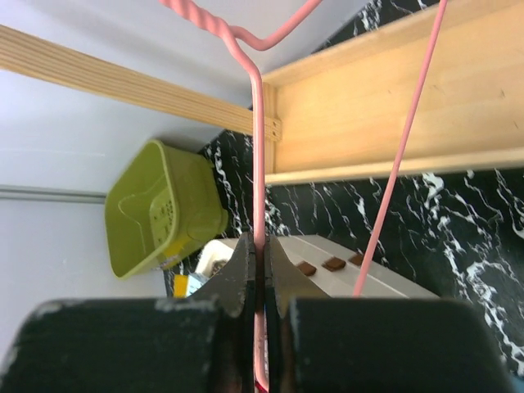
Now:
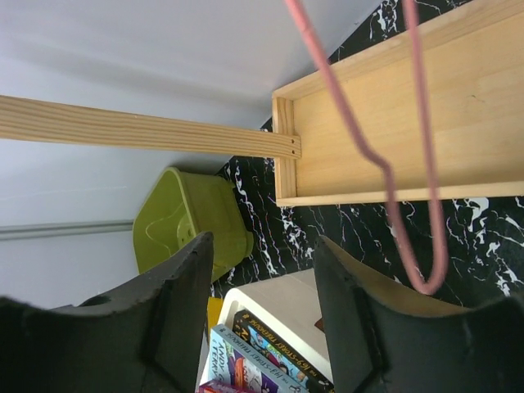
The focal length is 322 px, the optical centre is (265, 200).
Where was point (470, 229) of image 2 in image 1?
[426, 205]
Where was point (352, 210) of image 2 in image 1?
[325, 188]
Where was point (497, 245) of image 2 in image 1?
[446, 218]
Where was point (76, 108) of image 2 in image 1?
[79, 54]
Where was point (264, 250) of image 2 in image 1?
[238, 227]
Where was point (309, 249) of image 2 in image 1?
[282, 225]
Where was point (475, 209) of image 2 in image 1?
[431, 187]
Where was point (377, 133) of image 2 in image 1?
[353, 119]
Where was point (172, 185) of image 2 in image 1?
[152, 159]
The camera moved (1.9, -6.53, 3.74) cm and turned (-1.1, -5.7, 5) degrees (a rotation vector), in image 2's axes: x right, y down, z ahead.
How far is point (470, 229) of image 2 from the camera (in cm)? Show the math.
Same point in image 1: (426, 205)
Lens distortion: small
With the camera's turn undone = (426, 205) rotated by (1.1, 5.7, -5) degrees = (468, 183)
Parallax in y = 183 − 229 = -46 px
Pixels from centre = 183 − 200 = -17 px
Depth = (focal length × move down − pixels from centre × move ahead) / parallax = (322 × (-6.53) − (-17) × 3.74) / (-46) = (-2102.66 − (-63.58)) / (-46) = -2039.08 / (-46) = 44.3 cm
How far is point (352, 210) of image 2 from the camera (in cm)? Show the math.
Same point in image 1: (325, 188)
Lens distortion: small
With the camera's turn undone = (325, 188) rotated by (1.1, 5.7, -5) degrees = (357, 175)
Parallax in y = 175 − 210 = -35 px
Pixels from centre = 175 − 200 = -25 px
Depth = (focal length × move down − pixels from centre × move ahead) / parallax = (322 × (-6.53) − (-25) × 3.74) / (-35) = (-2102.66 − (-93.5)) / (-35) = -2009.16 / (-35) = 57.4 cm
